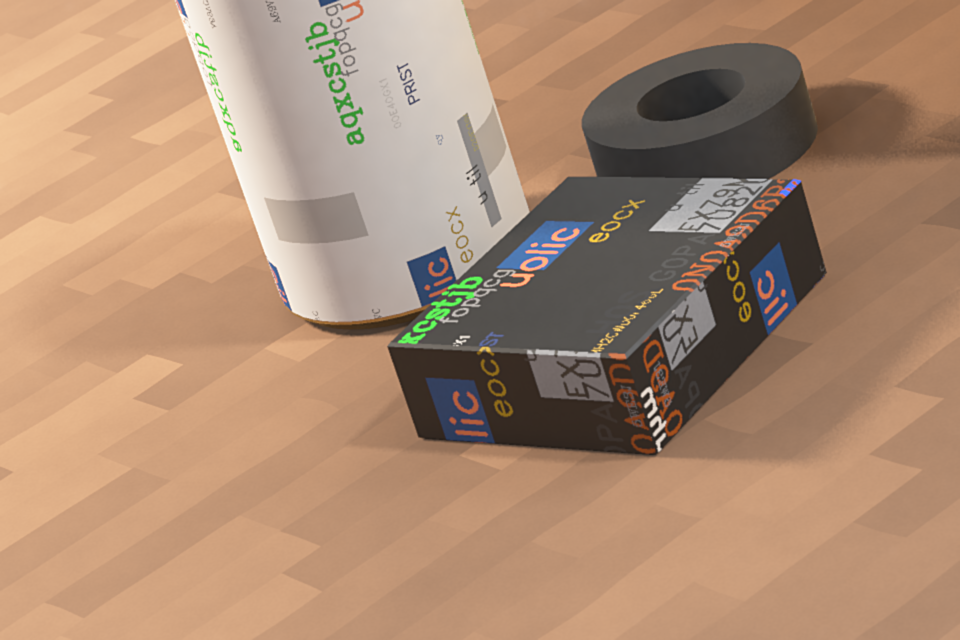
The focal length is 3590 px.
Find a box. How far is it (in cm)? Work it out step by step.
Pixel: (609, 313)
Edges: (476, 441), (758, 179)
Apparent size = √((758 - 476)² + (441 - 179)²) = 385 px
Actual size ≈ 10.1 cm
Depth = focal length · actual size / apparent size = 3590 · 10.1 / 385 = 94.2 cm
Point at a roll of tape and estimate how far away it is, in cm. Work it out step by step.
Pixel: (704, 116)
Edges: (585, 111), (813, 111)
Apparent size = 813 - 585 = 228 px
Actual size ≈ 6.6 cm
Depth = focal length · actual size / apparent size = 3590 · 6.6 / 228 = 103.9 cm
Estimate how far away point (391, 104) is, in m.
0.96
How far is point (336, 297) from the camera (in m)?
0.98
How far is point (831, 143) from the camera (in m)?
1.01
